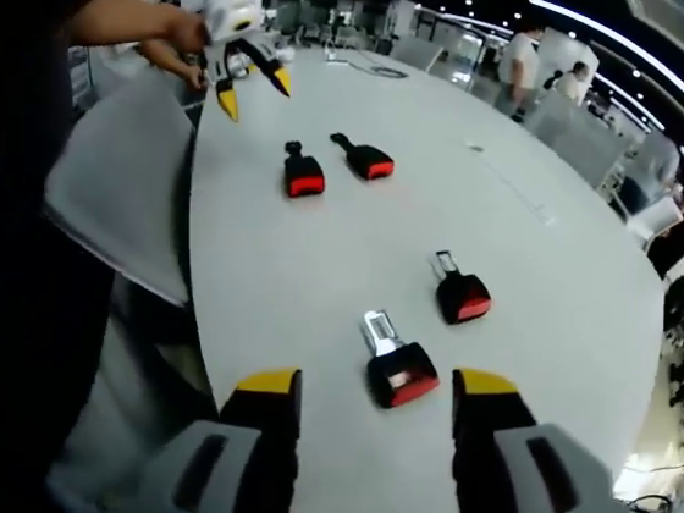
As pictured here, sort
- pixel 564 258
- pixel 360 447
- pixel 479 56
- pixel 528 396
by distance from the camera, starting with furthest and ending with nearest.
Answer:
pixel 479 56
pixel 564 258
pixel 528 396
pixel 360 447

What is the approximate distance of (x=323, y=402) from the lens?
0.616ft

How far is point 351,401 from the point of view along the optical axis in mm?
190

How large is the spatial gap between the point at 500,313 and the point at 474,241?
11.0 centimetres

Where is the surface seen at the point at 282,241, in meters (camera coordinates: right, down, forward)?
(-0.067, -0.017, 0.286)

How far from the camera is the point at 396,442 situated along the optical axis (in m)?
0.169

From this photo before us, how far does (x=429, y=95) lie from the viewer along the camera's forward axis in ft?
2.540

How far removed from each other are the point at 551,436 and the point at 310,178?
32.9cm

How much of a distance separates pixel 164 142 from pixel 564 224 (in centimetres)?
76.3

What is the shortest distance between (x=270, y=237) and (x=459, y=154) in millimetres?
433

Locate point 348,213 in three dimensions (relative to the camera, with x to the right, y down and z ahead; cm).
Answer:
(0.8, -5.5, 32.5)

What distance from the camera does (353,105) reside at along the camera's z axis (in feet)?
1.901

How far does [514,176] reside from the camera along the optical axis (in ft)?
1.557

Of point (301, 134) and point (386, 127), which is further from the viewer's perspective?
point (386, 127)

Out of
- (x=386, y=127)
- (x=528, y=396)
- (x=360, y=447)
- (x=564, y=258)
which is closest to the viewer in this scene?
(x=360, y=447)

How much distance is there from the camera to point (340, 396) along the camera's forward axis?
0.192 m

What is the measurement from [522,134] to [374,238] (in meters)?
0.893

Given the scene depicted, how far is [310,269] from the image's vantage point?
0.876ft

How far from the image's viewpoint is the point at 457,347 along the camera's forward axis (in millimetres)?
226

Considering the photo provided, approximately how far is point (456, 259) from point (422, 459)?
0.230 m

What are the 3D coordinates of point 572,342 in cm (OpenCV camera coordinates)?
(30.8, 11.9, 23.1)

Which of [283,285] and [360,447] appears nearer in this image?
[360,447]
